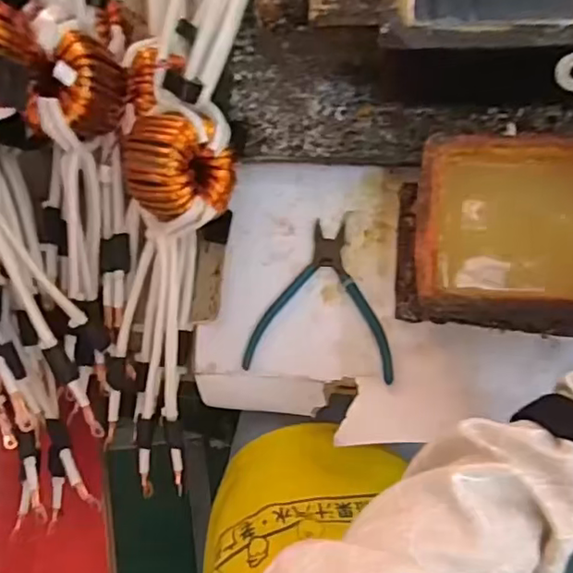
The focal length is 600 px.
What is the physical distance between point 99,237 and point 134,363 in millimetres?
116

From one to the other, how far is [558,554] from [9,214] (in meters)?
0.497

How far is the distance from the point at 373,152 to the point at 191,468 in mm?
697

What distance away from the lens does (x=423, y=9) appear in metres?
0.499

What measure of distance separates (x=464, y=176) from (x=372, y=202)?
3.44 inches

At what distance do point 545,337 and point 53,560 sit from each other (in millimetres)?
509

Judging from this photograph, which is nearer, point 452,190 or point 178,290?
point 452,190

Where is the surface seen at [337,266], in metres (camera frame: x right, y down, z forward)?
(0.045, -0.012, 0.532)

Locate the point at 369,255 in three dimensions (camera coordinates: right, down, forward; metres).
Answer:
(0.072, -0.021, 0.537)

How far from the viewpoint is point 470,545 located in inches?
9.57

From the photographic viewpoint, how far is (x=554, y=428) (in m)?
0.287

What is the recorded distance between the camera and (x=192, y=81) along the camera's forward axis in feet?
1.568

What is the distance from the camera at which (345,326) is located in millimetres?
518

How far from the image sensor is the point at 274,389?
1.690 ft

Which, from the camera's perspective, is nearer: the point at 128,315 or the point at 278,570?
the point at 278,570

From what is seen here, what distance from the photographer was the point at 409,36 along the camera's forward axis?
1.607ft

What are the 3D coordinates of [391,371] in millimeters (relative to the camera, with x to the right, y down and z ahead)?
(87, 75, 492)

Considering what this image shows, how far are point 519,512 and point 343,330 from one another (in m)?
0.270

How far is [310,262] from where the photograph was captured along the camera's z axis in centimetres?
53.8

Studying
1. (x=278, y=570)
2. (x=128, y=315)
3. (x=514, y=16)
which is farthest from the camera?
(x=128, y=315)

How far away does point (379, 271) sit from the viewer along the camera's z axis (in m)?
0.530

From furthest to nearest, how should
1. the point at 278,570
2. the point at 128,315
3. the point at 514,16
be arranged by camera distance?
the point at 128,315, the point at 514,16, the point at 278,570
